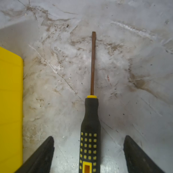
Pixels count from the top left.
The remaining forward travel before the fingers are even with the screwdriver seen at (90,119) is 0.028 meters.
